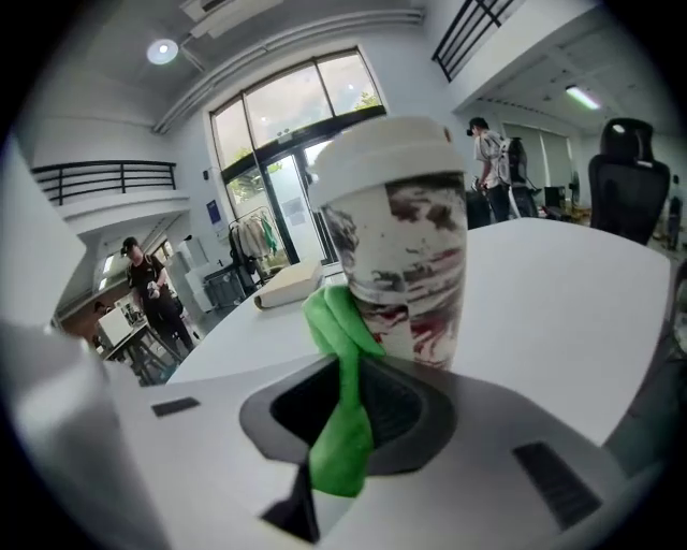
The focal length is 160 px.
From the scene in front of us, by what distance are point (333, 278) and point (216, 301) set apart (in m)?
3.83

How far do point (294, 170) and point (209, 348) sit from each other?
3250 mm

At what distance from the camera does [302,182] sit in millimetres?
2729

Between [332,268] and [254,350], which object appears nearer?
[254,350]

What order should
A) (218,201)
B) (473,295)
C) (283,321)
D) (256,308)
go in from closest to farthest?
1. (473,295)
2. (283,321)
3. (256,308)
4. (218,201)

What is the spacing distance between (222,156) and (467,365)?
4.53 metres

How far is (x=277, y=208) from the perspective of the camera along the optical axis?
2906mm

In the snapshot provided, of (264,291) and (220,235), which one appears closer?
(264,291)

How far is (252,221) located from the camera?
8.459 feet

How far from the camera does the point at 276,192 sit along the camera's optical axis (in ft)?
9.24

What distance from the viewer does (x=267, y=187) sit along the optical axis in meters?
2.73

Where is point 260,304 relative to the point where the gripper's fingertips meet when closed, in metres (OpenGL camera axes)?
(-0.221, -0.026, -0.270)

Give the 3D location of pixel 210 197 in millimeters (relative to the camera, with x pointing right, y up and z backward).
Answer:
(-2827, 1546, -2507)

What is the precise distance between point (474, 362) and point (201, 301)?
453.3 cm

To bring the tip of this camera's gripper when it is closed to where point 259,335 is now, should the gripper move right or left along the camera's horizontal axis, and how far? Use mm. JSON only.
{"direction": "left", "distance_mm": 173}

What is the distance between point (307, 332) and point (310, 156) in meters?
3.29

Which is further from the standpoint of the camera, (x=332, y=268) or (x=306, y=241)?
(x=306, y=241)

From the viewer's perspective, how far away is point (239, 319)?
1.221ft

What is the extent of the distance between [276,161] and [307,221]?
1346 mm

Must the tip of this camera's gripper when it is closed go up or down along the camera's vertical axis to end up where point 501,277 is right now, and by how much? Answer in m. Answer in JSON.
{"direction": "up", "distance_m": 0.045}

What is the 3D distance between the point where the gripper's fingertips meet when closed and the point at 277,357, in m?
0.17

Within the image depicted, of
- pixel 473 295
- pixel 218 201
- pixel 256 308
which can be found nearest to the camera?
pixel 473 295

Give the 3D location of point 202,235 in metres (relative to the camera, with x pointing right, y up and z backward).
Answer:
(-3.264, 0.828, -2.796)

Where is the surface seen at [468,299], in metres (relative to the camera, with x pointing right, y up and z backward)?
(0.180, -0.039, -0.214)

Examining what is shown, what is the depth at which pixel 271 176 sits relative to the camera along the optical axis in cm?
269.9

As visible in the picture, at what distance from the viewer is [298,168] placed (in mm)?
2630

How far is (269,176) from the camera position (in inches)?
106.17
